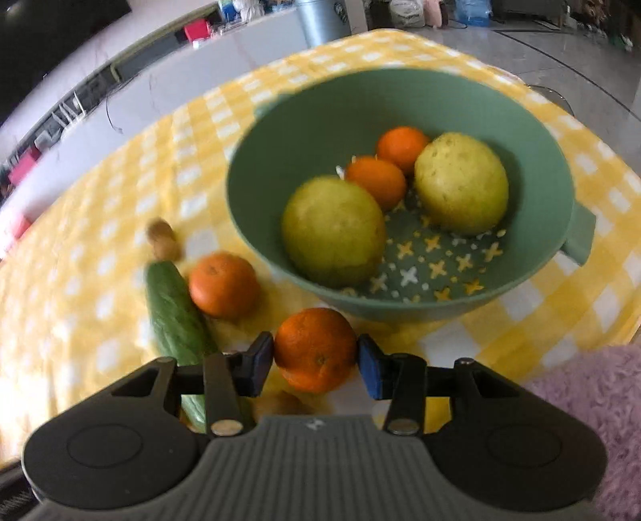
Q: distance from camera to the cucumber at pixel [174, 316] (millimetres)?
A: 177
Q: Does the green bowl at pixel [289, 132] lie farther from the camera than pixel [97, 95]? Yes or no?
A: No.
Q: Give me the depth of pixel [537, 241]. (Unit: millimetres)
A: 132
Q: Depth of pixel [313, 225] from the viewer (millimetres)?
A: 159
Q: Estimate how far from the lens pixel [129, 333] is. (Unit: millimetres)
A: 221
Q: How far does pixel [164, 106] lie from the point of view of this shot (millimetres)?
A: 1306
